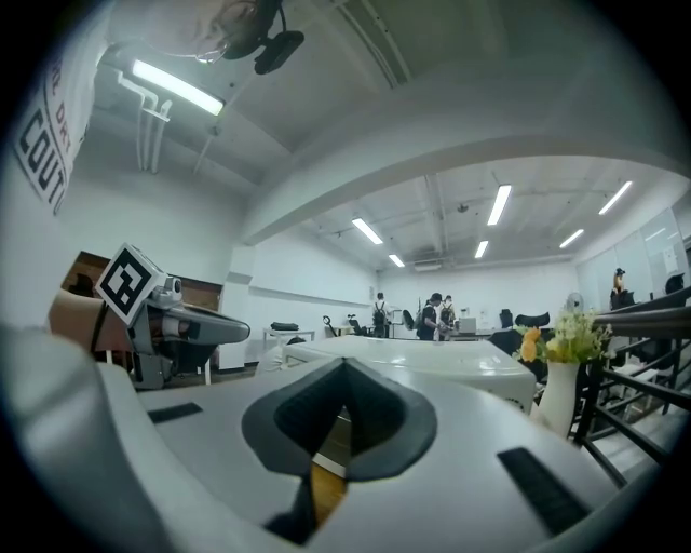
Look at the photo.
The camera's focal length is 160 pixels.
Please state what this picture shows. The picture shows a wide-angle view from a gripper in a bright, white-walled room, with a glossy white object ahead, a vase of flowers to the right and several people in the background.
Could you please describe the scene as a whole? The scene is a large indoor workspace with white walls and long ceiling lights, seen through a fisheye lens. Grey and black gripper parts fill the foreground, and another device bearing a black-and-white square marker is visible on the left. Beyond a glossy white object and a white vase of yellow and orange flowers, several people stand near desks and chairs at the back of the room.
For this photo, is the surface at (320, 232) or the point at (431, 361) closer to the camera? The point at (431, 361) is nearer.
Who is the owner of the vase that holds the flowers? The photo does not show who owns the vase.
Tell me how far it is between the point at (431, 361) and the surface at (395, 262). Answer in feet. Looks like 18.3ft.
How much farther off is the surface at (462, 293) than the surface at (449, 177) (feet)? Looks like 7.4ft.
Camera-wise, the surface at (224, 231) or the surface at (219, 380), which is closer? The surface at (219, 380), I think.
